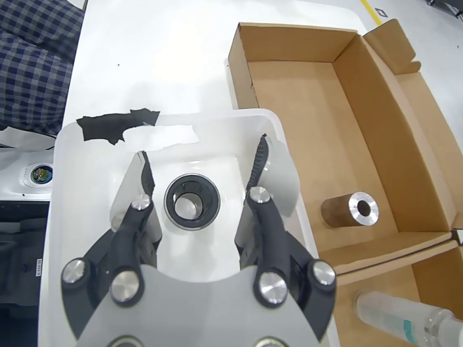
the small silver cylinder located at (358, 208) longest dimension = 2.4in
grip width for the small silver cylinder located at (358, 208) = 1.4in
